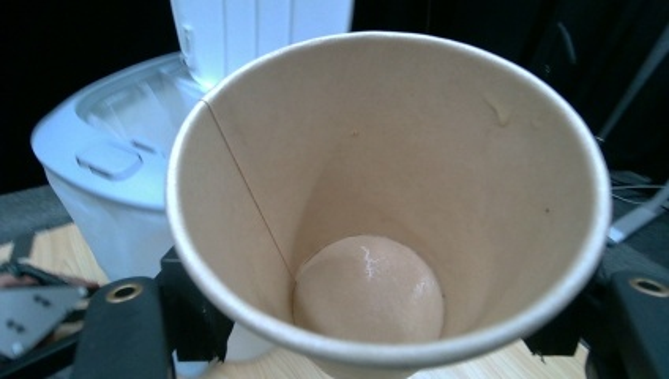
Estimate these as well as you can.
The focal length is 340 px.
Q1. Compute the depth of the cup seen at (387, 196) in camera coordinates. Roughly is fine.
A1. 15 cm

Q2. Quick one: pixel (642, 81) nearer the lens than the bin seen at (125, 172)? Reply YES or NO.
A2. NO

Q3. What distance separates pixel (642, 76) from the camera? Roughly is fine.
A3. 158 cm

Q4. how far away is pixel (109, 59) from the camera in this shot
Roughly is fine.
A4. 122 cm

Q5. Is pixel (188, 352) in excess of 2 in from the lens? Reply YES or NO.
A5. YES

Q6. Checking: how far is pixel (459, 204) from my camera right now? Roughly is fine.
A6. 12 cm

